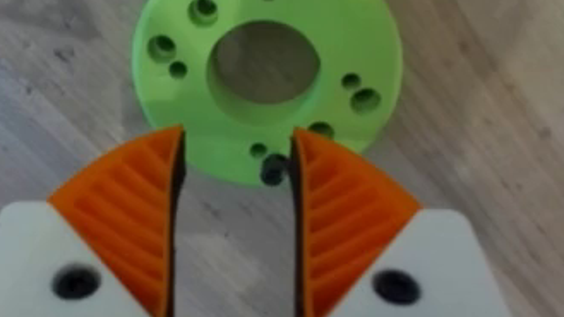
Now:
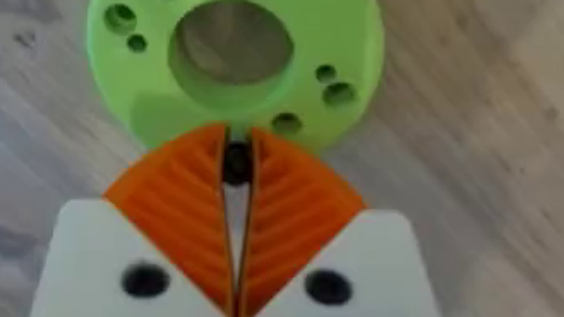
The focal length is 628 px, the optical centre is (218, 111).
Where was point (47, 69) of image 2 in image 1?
[83, 83]
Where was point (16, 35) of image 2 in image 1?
[56, 51]
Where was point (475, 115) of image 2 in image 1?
[476, 134]
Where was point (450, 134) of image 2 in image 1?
[452, 151]
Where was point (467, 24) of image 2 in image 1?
[469, 49]
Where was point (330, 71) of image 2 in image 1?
[355, 79]
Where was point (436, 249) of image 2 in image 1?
hidden
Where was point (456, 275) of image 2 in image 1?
hidden
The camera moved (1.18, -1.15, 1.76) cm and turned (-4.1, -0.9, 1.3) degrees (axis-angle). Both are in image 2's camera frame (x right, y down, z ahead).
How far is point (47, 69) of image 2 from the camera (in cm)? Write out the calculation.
In image 1: (83, 83)
Lens distortion: small
Without the rotation = (83, 83) rotated by (4.1, 0.9, -1.3) degrees = (91, 41)
Parallax in x = 91 - 47 = 44 px
Pixels from centre = 91 - 218 = -127 px
Depth = (focal length × move right - pixels from centre × move ahead) / parallax = (628 × 1.18 - (-127) × 1.76) / 44 = (741.04 - (-223.52)) / 44 = 964.56 / 44 = 21.9 cm
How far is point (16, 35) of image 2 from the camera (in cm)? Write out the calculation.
In image 1: (56, 51)
Lens distortion: small
Without the rotation = (56, 51) rotated by (4.1, 0.9, -1.3) degrees = (63, 9)
Parallax in x = 63 - 16 = 47 px
Pixels from centre = 63 - 218 = -155 px
Depth = (focal length × move right - pixels from centre × move ahead) / parallax = (628 × 1.18 - (-155) × 1.76) / 47 = (741.04 - (-272.8)) / 47 = 1013.84 / 47 = 21.6 cm
